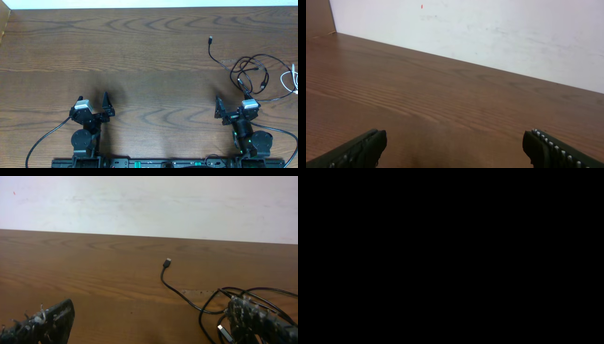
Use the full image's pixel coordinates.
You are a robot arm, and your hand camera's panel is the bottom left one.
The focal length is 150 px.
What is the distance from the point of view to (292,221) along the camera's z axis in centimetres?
50.9

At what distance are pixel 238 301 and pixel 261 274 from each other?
397 mm

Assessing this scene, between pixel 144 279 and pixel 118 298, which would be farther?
pixel 144 279

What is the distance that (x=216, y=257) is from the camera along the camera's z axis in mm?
476

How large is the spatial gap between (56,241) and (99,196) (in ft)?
0.81

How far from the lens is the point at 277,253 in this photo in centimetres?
48.9

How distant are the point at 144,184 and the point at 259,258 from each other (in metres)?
0.44

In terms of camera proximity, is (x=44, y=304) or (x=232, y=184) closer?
(x=44, y=304)

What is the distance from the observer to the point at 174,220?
56.6cm

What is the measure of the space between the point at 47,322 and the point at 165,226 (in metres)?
0.55

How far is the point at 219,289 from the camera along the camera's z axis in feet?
1.16

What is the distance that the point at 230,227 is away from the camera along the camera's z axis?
54.9 cm

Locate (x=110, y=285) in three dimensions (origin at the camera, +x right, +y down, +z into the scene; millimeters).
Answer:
(-93, 62, 369)

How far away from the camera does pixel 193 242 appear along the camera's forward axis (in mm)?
564

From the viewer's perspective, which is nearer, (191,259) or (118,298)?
(118,298)

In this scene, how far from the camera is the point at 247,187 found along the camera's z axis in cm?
48.0

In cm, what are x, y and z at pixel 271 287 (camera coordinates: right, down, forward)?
(28.8, 6.4, 35.8)
